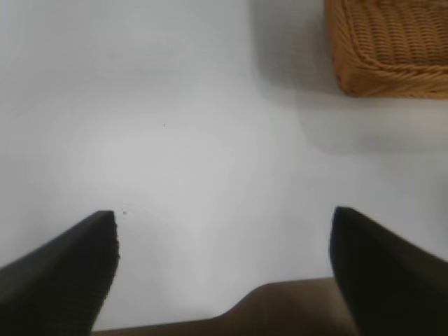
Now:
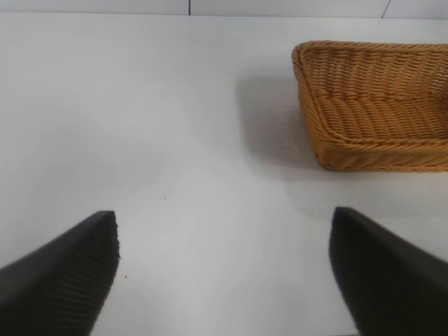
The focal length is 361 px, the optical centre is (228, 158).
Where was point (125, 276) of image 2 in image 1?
[124, 210]
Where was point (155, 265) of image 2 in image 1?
[156, 199]
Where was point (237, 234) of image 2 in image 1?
[244, 167]
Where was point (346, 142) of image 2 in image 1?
[379, 69]
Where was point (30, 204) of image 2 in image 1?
[15, 128]
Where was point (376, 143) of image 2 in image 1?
[415, 71]
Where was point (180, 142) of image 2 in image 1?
[181, 57]
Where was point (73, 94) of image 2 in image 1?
out of view
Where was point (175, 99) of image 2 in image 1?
[175, 1]
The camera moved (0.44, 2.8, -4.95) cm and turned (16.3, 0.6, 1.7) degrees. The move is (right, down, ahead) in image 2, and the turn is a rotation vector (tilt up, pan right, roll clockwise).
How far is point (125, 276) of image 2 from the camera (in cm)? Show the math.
Match in image 1: (124, 210)
Lens distortion: small
Corrected for the turn = (124, 210) rotated by (-16.3, -0.6, -1.7) degrees = (114, 326)
Disparity in y = 326 - 276 = 50 px
Pixels from centre = 326 - 158 = 168 px
Depth = (focal length * move down - pixels from centre * move ahead) / disparity = (361 * 2.8 - 168 * (-4.95)) / 50 = (1010.8 - (-831.6)) / 50 = 1842.4 / 50 = 36.8 cm
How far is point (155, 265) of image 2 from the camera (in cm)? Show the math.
Match in image 1: (156, 199)
Lens distortion: small
Corrected for the turn = (156, 199) rotated by (-16.3, -0.6, -1.7) degrees = (149, 312)
Disparity in y = 312 - 265 = 47 px
Pixels from centre = 312 - 158 = 154 px
Depth = (focal length * move down - pixels from centre * move ahead) / disparity = (361 * 2.8 - 154 * (-4.95)) / 47 = (1010.8 - (-762.3)) / 47 = 1773.1 / 47 = 37.7 cm
